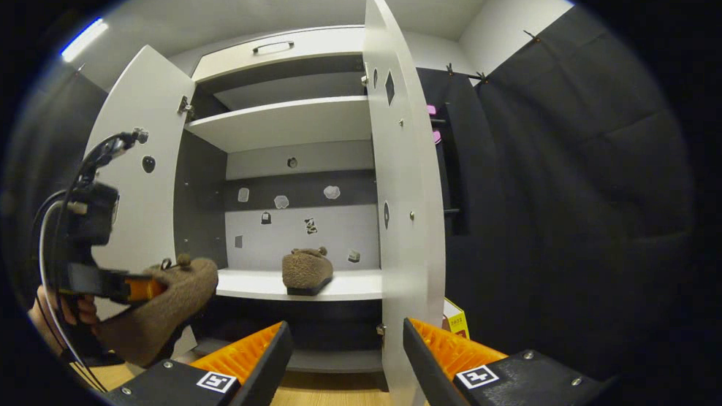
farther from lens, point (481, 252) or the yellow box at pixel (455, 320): point (481, 252)
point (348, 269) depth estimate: 68.7 centimeters
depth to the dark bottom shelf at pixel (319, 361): 41.2 centimeters
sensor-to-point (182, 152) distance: 44.6 centimeters
